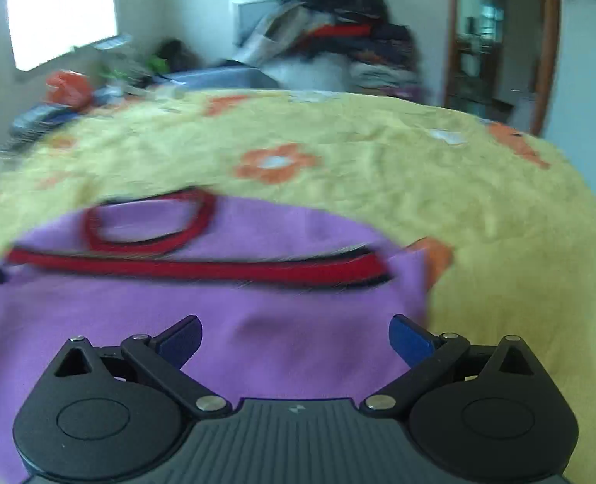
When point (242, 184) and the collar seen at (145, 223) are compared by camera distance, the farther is point (242, 184).
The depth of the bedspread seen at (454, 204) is 263 mm.
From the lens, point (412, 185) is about 288 mm away.
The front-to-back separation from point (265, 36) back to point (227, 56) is 878 mm.
